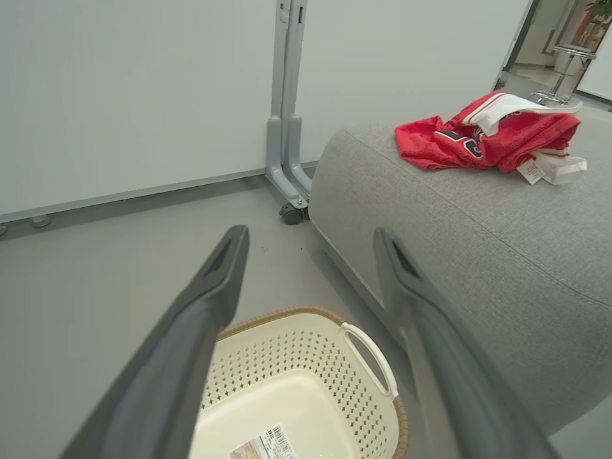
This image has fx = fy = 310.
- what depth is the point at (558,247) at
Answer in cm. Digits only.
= 35.4
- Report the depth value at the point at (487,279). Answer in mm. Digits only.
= 376
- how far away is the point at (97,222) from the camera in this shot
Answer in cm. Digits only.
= 76.6
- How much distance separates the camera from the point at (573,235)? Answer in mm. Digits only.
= 363
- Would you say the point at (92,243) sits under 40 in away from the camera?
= Yes.
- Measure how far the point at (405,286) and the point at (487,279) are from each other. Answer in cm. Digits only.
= 35.1
